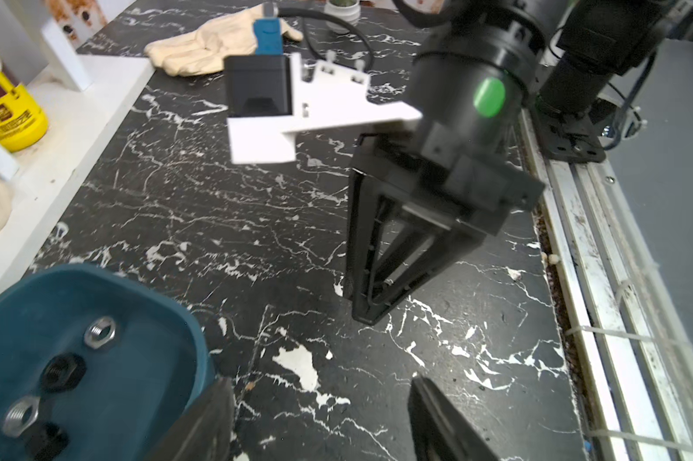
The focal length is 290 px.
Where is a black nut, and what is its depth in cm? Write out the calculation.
Position in the image: (65, 369)
Opposite edges: (47, 363), (78, 383)
Apparent size = √((78 - 47)² + (383 - 363)²) = 37 px
True size ≈ 2.9 cm
Depth = focal length × true size / apparent size = 290 × 2.9 / 37 = 22.7 cm
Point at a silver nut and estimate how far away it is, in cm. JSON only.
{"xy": [100, 333], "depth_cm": 25.1}
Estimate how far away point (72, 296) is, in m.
0.237
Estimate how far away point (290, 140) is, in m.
0.154
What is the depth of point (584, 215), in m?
0.325
